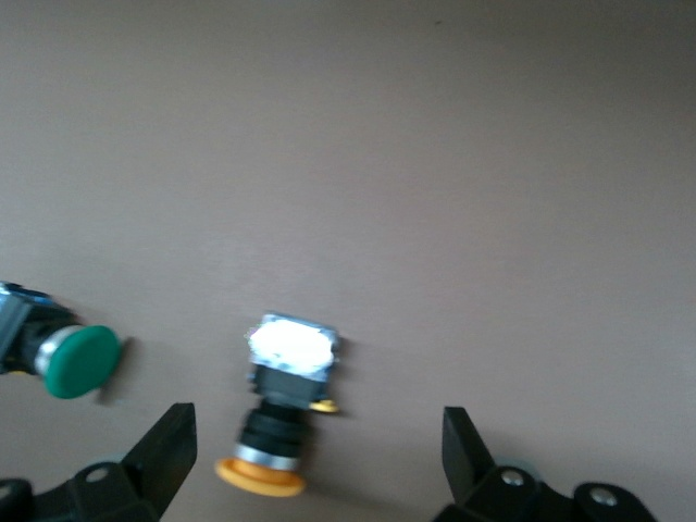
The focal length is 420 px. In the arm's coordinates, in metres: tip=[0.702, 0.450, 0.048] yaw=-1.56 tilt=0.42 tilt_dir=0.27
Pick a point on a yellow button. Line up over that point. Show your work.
Yellow button: at (281, 418)
Where the gripper would land: (339, 409)
Error right in the picture ~ -0.023 m
Error up in the picture ~ -0.003 m
Picture right, in the arm's axes = (cos(yaw), sin(yaw)) = (cos(-1.56), sin(-1.56)) = (0.011, -1.000)
Picture up, in the arm's axes = (-sin(yaw), cos(yaw)) = (1.000, 0.011)
Move = error right * picture right + error up * picture up = -0.023 * (0.011, -1.000) + (-0.003) * (1.000, 0.011) = (-0.003, 0.023) m
Target = tip + move = (0.702, 0.450) + (-0.003, 0.023) = (0.699, 0.473) m
Length of the move = sqrt((-0.003)**2 + 0.023**2) = 0.023 m
Lined up to begin with (within 0.02 m)? 0.023 >= 0.02, so no
